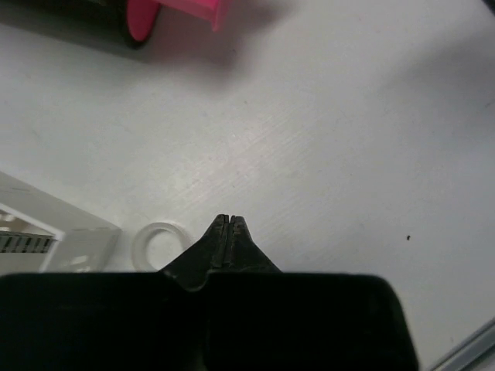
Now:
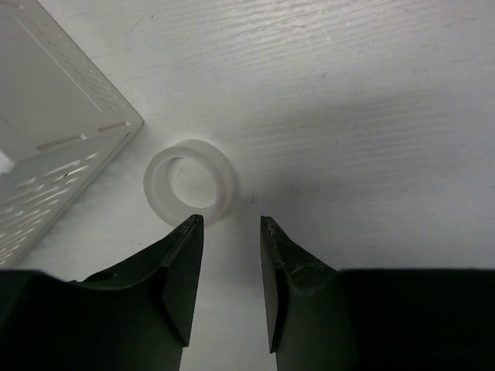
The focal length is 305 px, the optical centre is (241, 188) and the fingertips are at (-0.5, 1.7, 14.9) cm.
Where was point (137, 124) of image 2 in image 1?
[116, 229]
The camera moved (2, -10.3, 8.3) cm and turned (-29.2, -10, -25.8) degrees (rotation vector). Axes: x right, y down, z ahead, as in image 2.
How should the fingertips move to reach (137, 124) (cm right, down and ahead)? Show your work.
Match in image 1: (116, 229)
Lens distortion: small
Corrected for the turn = (116, 229) rotated by (29.2, 10, 25.8) degrees = (195, 23)
Shift in y = 23 - 124 = -101 px
Pixels from centre = 23 - 188 = -165 px
Depth = (focal length · move down - pixels from centre · move ahead) / shift = (305 · (-10.3) - (-165) · 8.3) / (-101) = (-3141.5 - (-1369.5)) / (-101) = -1772 / (-101) = 17.5 cm
Right of the camera = (x - centre x) · depth / focal length = (137 - 241) · 17.5 / 305 = -6.0 cm
Down from the camera = (y - centre y) · depth / focal length = (124 - 188) · 17.5 / 305 = -3.7 cm
From the fingertips = (right, down, depth) - fingertips = (-6.0, -3.7, 17.5) - (-0.5, 1.7, 14.9) = (-5.5, -5.4, 2.6) cm
Would closing now pinch that exact spot? no
